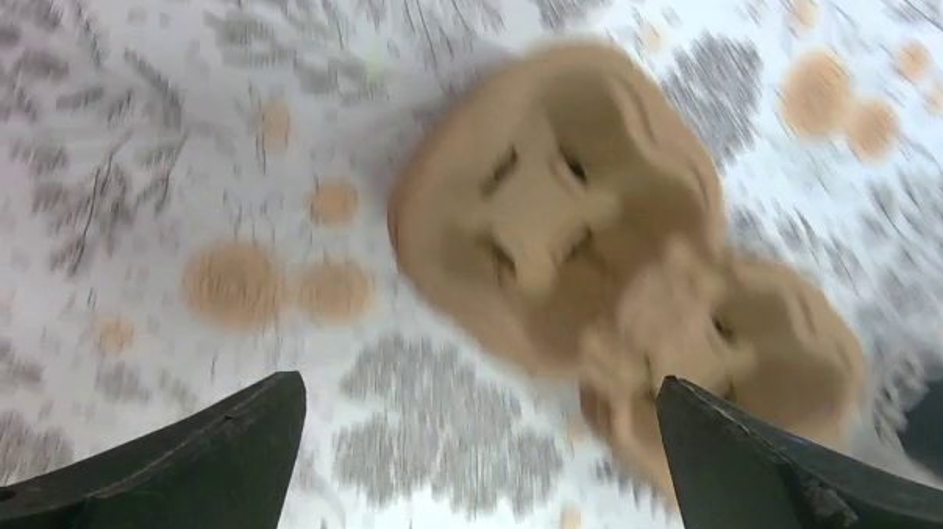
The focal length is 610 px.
Tell me the gap between the fingertips and the brown pulp cup carrier at (553, 183).
(1) 23.9 centimeters
(2) 12.2 centimeters
2
